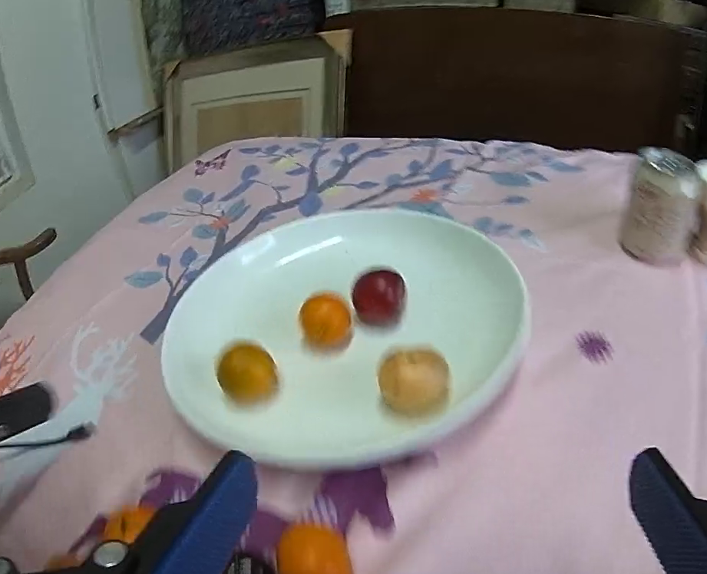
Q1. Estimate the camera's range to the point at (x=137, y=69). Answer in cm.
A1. 132 cm

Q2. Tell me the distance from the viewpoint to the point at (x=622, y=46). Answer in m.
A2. 0.84 m

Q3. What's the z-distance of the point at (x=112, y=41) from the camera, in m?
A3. 1.19 m

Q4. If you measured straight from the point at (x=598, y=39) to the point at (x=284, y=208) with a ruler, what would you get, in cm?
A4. 85 cm

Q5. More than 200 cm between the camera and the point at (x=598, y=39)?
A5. no

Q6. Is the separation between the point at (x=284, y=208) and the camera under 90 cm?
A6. yes

